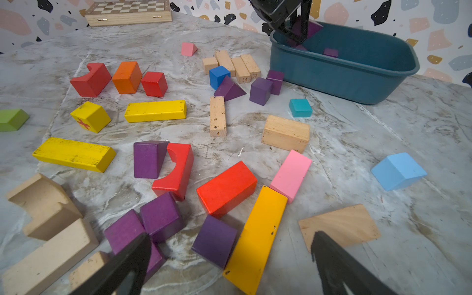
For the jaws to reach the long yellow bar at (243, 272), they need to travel 1 cm right, 6 cm down and 2 cm forward.
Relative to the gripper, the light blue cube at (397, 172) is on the right.
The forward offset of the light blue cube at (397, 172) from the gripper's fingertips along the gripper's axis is 9 cm.
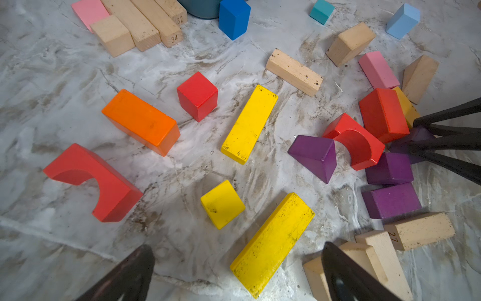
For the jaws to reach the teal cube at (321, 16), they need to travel 13 cm right, 15 cm up and 26 cm forward.
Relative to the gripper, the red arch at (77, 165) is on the left.
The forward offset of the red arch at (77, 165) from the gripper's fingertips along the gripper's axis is 5 cm.
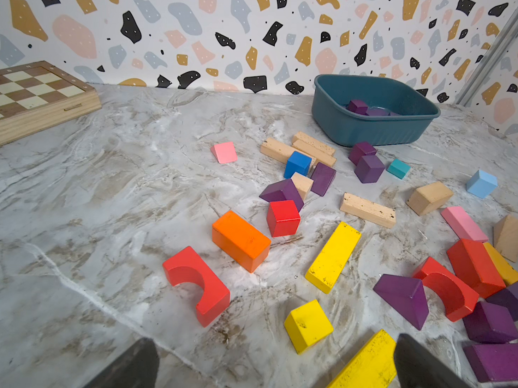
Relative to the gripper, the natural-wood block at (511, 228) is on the right.
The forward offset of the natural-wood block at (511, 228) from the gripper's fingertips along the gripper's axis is 24 cm.
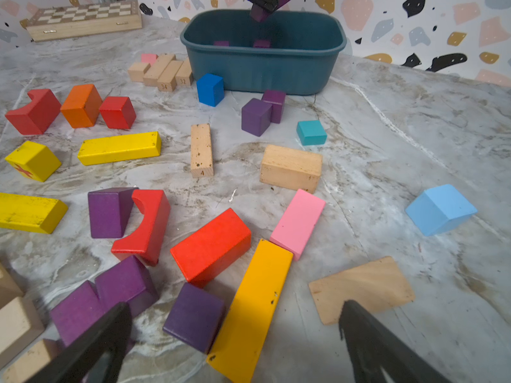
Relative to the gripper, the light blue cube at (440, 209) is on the right.
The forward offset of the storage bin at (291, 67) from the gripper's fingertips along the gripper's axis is 26 cm.
